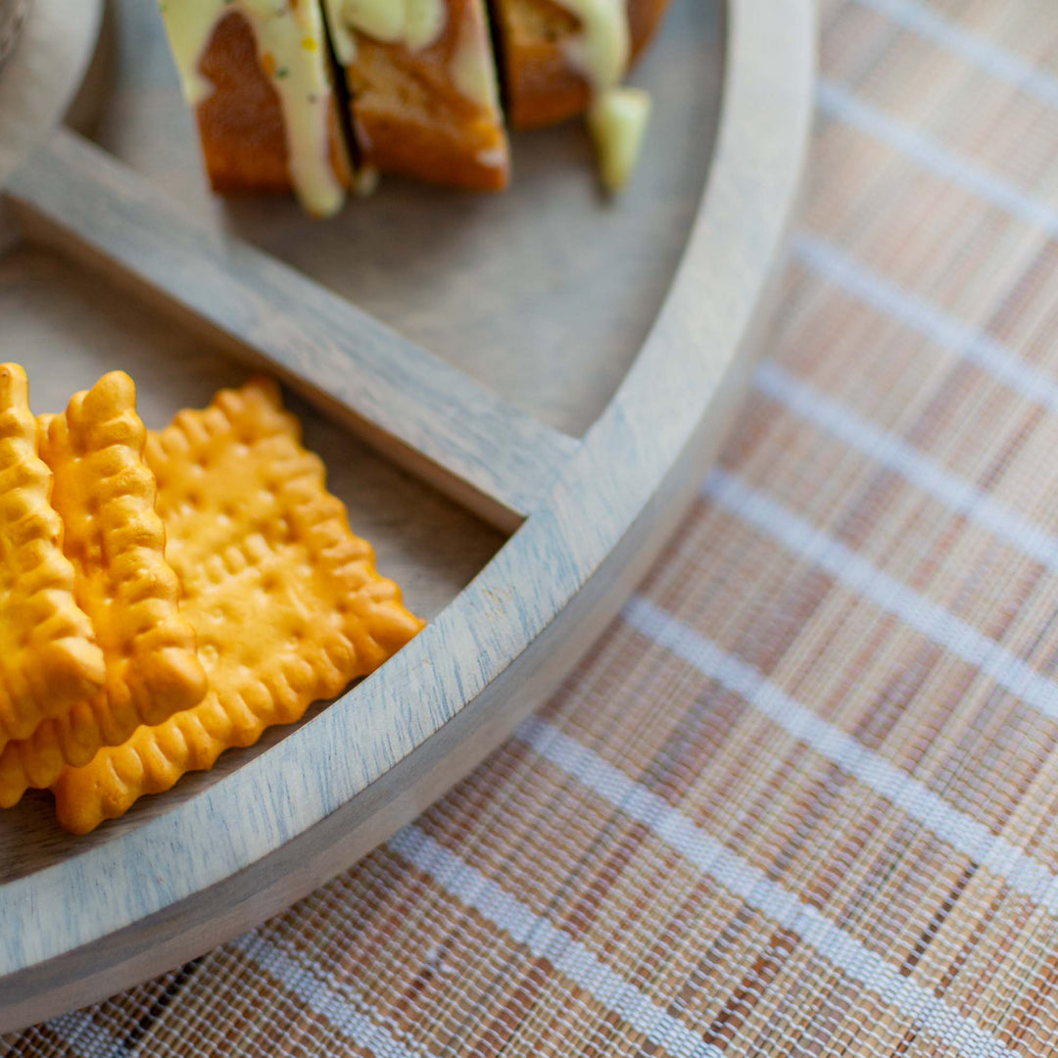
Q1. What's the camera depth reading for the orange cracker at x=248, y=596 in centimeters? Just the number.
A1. 20.7

